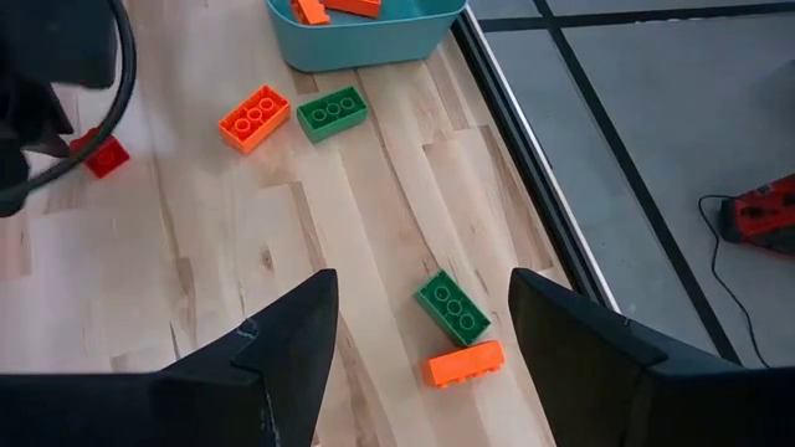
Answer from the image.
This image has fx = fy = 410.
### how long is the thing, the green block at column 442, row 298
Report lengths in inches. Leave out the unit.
2.5

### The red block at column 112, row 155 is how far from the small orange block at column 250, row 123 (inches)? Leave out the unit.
4.7

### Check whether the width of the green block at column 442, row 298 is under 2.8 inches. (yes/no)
yes

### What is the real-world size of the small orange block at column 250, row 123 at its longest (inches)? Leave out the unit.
2.7

